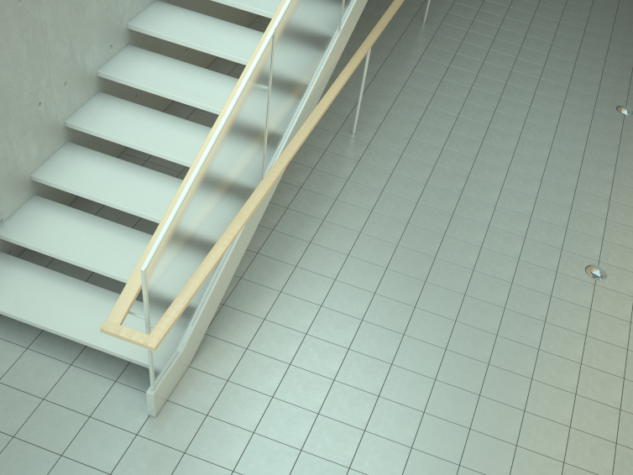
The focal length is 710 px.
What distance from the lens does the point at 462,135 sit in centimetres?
749

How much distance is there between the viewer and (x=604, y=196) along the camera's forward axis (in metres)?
7.00

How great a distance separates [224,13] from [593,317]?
185 inches

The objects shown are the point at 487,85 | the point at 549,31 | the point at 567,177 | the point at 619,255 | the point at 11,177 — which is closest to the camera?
the point at 11,177

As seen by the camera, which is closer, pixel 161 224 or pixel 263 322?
pixel 161 224

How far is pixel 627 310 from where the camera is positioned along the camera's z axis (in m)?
5.78

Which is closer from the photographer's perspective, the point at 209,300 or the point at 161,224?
the point at 161,224

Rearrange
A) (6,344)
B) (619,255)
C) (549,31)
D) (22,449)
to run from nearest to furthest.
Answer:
(22,449) < (6,344) < (619,255) < (549,31)

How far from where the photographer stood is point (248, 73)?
4.43 metres

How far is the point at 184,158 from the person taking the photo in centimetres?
542

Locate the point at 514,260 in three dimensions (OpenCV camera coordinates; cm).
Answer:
(163, 20, 608)

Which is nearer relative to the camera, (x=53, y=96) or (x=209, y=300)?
(x=209, y=300)

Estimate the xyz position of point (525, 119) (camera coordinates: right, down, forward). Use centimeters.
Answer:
(212, -114, 791)

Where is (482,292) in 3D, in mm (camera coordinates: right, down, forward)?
(1300, 428, 5709)

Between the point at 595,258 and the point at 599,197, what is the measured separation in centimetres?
93

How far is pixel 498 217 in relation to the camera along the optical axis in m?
6.52

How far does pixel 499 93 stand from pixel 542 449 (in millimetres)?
4673

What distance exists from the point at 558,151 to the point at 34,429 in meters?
5.61

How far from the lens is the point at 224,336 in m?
4.98

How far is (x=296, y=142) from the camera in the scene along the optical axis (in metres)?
5.36

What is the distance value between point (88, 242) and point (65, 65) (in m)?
1.26

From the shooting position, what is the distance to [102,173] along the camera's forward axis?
5.42 metres

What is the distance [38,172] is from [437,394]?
320cm
